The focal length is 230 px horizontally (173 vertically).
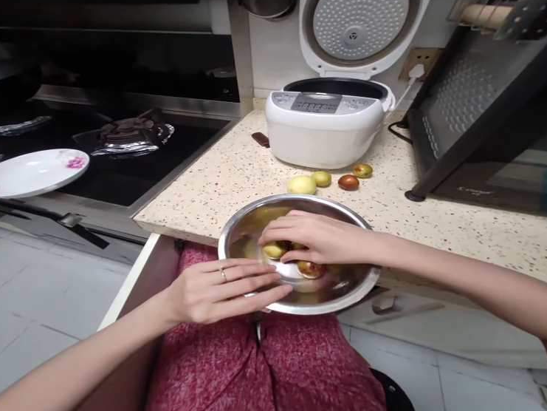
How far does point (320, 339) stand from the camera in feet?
1.467

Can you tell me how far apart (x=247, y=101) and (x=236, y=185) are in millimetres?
402

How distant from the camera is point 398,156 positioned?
533 mm

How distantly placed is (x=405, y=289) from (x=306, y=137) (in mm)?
339

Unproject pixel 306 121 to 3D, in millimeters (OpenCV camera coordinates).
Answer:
(52, -179, 355)

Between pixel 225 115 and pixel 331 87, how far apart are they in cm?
47.2

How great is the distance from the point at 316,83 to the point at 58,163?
2.019 feet

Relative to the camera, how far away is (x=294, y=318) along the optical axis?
46.7 cm

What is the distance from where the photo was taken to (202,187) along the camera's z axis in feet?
1.493

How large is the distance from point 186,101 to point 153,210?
64.8 cm

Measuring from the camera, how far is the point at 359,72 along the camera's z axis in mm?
488

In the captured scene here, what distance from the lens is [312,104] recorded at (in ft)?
1.172

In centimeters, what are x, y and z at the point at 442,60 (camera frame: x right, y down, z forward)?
(37.6, -42.9, 47.2)

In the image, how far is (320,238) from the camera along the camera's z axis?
26.5 centimetres

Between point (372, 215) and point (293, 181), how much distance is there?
0.514ft

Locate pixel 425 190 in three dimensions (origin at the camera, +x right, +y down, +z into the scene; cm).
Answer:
(26.8, -3.7, 41.1)

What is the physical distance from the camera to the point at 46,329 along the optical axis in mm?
1054

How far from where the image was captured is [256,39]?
543 millimetres
